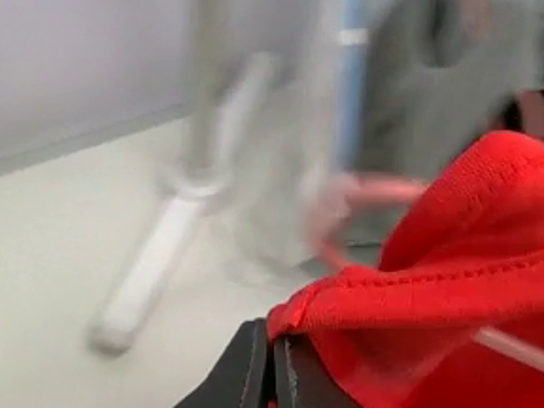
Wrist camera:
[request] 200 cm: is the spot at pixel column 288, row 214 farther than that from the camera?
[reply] no
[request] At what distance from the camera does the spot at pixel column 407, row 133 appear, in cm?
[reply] about 56.7 cm
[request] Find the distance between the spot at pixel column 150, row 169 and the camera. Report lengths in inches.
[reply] about 28.3 in
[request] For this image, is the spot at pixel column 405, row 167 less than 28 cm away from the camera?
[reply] no
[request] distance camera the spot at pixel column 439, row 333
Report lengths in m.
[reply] about 0.129 m
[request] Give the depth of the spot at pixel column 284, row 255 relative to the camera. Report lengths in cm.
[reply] about 66.7 cm
